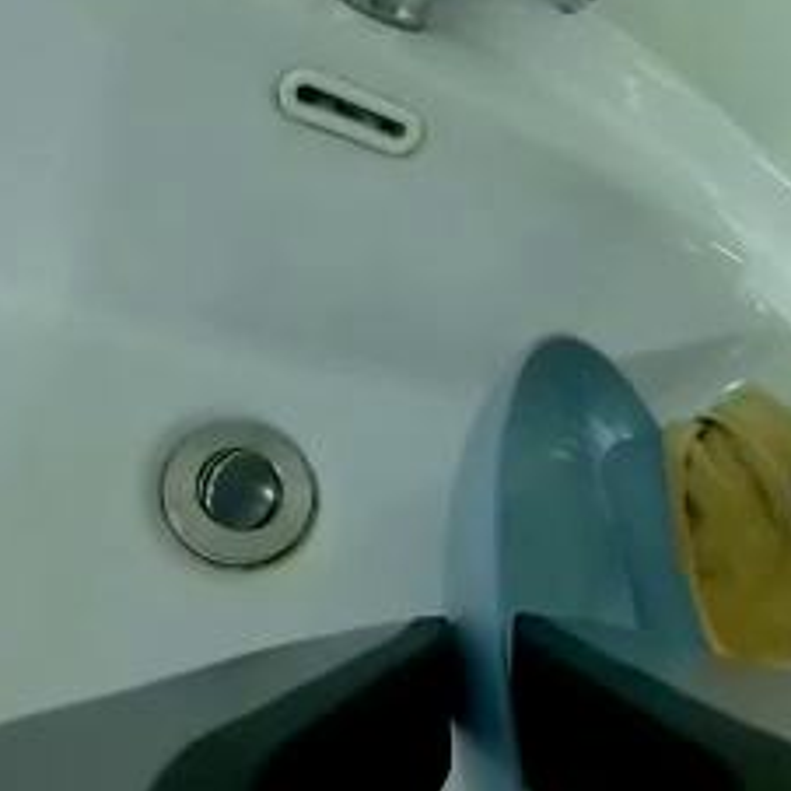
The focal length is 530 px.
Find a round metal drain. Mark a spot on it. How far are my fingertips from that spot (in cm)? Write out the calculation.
Where the fingertips would meet: at (508, 597), depth ≈ 11.0 cm
Round metal drain: at (236, 484), depth ≈ 20.1 cm
Ahead = object depth - fingertip depth = 20.1 - 11.0 = 9.1 cm
Right of the fingertips ≈ -10.4 cm
Down from the fingertips ≈ 0.0 cm
Total distance = √(ahead² + right² + down²) = √(9.1² + (-10.4)² + 0.0²) = 13.8 cm
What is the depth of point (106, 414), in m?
0.183
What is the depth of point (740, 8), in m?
0.370
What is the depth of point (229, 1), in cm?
14.3
